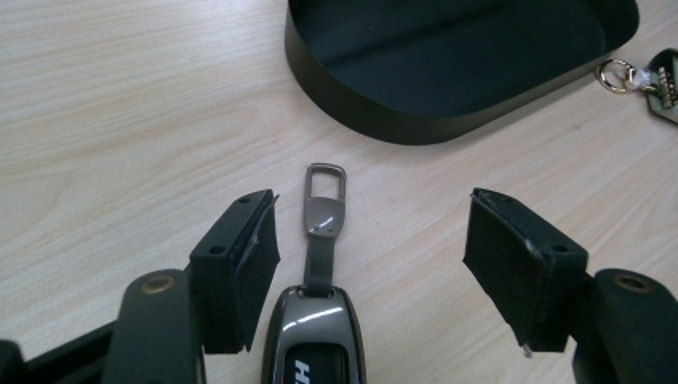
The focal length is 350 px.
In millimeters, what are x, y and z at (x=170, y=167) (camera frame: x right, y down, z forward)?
(-85, -13, 174)

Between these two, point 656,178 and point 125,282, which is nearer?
point 125,282

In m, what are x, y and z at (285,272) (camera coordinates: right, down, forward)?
(-0.025, 0.038, 0.164)

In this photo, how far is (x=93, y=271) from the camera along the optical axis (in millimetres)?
149

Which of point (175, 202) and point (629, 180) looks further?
point (629, 180)

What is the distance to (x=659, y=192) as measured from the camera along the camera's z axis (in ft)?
0.77

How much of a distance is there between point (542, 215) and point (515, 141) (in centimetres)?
5.2

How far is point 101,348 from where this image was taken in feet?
0.20

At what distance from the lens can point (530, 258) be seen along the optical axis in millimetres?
72

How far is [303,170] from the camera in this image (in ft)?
0.62

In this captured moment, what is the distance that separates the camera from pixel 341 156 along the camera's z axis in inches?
7.75

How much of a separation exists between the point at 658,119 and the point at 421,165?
21.3cm

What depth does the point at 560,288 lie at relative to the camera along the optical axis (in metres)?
0.07

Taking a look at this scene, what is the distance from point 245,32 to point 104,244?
14.8 centimetres

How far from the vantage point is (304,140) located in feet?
0.64

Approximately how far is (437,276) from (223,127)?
0.455 ft

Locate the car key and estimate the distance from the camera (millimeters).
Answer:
(320, 319), 139 millimeters

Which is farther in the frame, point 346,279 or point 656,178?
point 656,178
